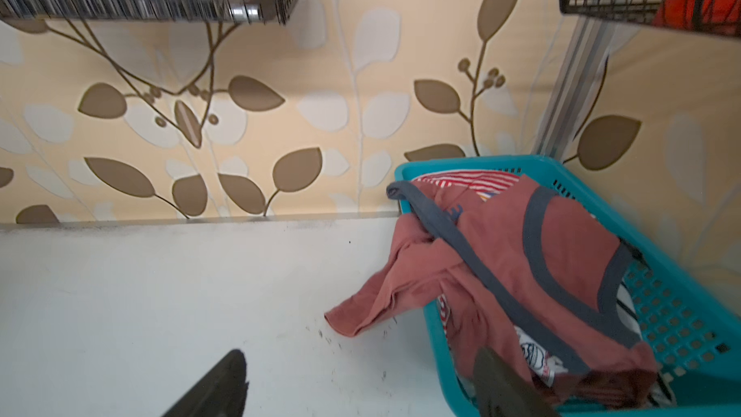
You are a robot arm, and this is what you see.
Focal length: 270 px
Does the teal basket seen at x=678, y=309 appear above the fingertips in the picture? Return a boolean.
true
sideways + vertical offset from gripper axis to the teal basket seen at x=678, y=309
right by 0.304 metres, down by 0.105 metres
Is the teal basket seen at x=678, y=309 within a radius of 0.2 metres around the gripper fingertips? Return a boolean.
false
